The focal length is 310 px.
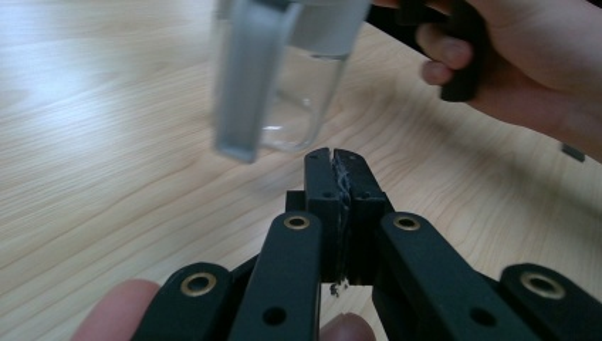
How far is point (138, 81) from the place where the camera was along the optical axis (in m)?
0.204

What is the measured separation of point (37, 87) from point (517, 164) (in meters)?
0.351

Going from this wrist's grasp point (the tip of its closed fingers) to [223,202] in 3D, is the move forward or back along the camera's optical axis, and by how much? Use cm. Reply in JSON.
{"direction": "forward", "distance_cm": 4.5}

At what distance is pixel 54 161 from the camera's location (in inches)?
5.79

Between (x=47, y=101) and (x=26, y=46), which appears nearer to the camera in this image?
(x=47, y=101)

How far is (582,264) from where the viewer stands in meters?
0.195

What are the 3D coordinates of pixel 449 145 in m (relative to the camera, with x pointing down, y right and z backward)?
(-0.021, 0.122, -0.253)

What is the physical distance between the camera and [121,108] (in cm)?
18.3

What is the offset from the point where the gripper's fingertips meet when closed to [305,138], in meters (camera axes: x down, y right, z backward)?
(-0.024, -0.007, -0.098)

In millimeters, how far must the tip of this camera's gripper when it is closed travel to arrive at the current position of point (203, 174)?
82

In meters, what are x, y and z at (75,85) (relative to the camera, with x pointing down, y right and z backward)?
(-0.052, -0.137, -0.186)

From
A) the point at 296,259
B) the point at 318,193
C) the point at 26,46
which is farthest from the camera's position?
the point at 26,46

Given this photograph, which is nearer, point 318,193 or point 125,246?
point 318,193

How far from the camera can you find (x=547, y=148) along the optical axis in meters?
0.299

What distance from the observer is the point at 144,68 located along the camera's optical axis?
0.707ft

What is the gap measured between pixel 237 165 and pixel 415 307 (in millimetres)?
135

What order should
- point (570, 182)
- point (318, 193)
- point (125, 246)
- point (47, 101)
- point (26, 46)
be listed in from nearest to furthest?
point (318, 193)
point (125, 246)
point (47, 101)
point (26, 46)
point (570, 182)

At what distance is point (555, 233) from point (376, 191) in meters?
0.202

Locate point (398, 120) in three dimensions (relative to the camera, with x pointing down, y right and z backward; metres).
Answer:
(-0.043, 0.082, -0.259)

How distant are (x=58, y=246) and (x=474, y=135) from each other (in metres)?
0.304

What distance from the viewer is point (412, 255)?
6.3 centimetres

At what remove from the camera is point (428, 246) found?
66 mm

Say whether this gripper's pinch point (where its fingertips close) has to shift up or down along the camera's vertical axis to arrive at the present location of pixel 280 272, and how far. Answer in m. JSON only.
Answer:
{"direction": "down", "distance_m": 0.018}

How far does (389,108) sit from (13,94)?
0.257 meters

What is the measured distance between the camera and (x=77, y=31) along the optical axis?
22.5 centimetres

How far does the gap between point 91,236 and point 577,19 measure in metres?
0.242

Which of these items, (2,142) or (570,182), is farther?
(570,182)
